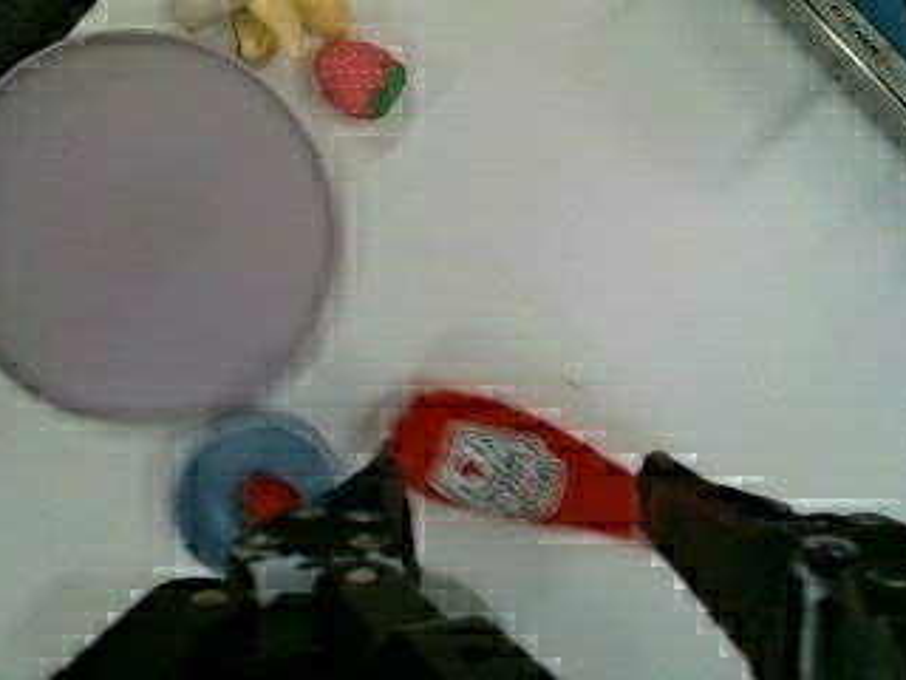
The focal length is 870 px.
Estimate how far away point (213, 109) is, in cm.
53.0
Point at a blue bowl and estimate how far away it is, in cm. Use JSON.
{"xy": [242, 480], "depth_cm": 56.3}
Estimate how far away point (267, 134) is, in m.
0.541
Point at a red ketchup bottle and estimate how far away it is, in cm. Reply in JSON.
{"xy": [516, 471], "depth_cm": 56.4}
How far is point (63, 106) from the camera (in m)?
0.508
